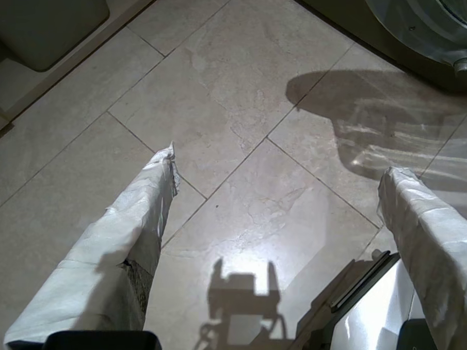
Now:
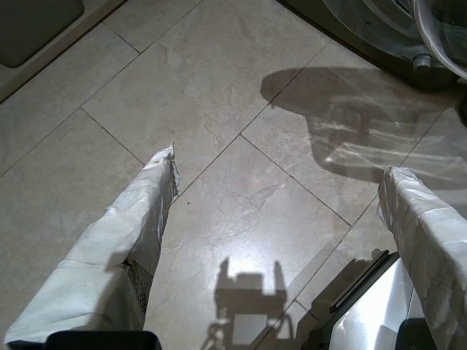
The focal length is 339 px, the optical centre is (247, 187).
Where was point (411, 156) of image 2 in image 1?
[437, 159]
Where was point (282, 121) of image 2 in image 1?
[308, 124]
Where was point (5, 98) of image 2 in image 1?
[33, 102]
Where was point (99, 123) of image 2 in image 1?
[126, 127]
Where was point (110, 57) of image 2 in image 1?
[135, 61]
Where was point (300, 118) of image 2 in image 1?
[325, 121]
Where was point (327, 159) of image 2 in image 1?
[354, 162]
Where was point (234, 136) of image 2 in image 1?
[260, 139]
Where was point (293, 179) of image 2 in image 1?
[320, 182]
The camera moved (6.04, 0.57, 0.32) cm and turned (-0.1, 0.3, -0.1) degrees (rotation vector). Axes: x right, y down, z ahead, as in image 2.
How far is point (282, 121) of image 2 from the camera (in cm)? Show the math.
In image 1: (308, 124)
Lens distortion: small
With the camera's turn undone = (308, 124) rotated by (0.1, -0.3, 0.1) degrees = (306, 124)
Disparity in x = 306 - 282 = 24 px
Pixels from centre = 306 - 247 = 59 px
Depth = (focal length × move right - pixels from centre × move ahead) / disparity = (339 × 6.04 - 59 × 0.32) / 24 = (2047.56 - 18.88) / 24 = 2028.68 / 24 = 84.5 cm
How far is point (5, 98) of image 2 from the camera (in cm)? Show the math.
In image 1: (33, 102)
Lens distortion: small
With the camera's turn undone = (33, 102) rotated by (0.1, -0.3, 0.1) degrees = (31, 101)
Disparity in x = 31 - 5 = 26 px
Pixels from centre = 31 - 247 = -216 px
Depth = (focal length × move right - pixels from centre × move ahead) / disparity = (339 × 6.04 - (-216) × 0.32) / 26 = (2047.56 - (-69.12)) / 26 = 2116.68 / 26 = 81.4 cm
